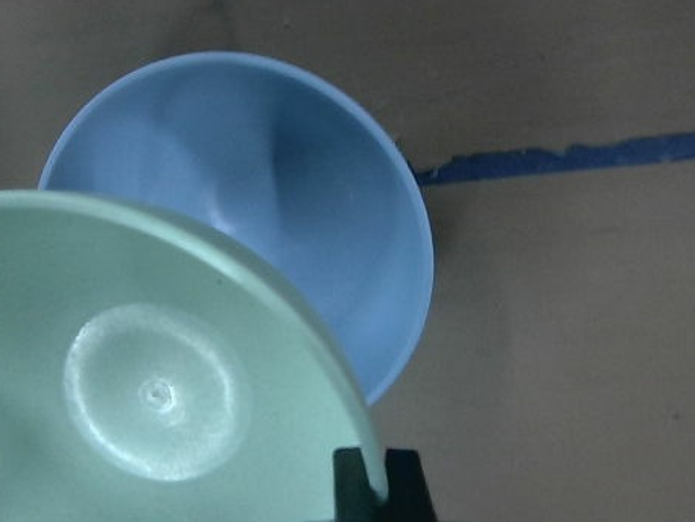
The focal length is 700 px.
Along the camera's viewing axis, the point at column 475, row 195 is 266 millimeters out.
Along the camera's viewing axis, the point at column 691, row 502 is 295 millimeters out.
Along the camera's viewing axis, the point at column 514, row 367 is 285 millimeters out.
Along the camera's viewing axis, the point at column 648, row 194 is 259 millimeters out.
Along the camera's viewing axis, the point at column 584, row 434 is 291 millimeters out.
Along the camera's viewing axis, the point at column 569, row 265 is 270 millimeters out.
